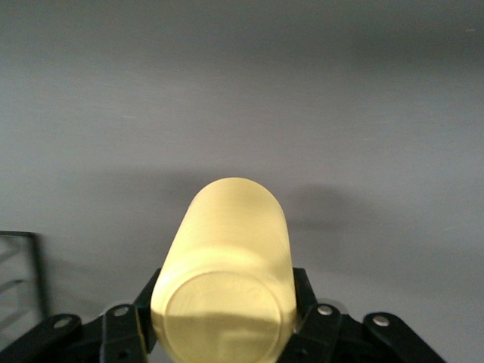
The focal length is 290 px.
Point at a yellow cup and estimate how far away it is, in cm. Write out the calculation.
Location: (224, 296)
Opposite edges: (161, 270), (291, 270)
Size in pixels = 291 - 161 = 130 px
Actual size ≈ 5.8 cm
Distance from the camera = focal length × actual size / size in pixels = 290 × 5.8 / 130 = 12.9 cm
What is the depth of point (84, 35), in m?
0.288
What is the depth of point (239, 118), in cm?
27.6
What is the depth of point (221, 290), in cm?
11.8
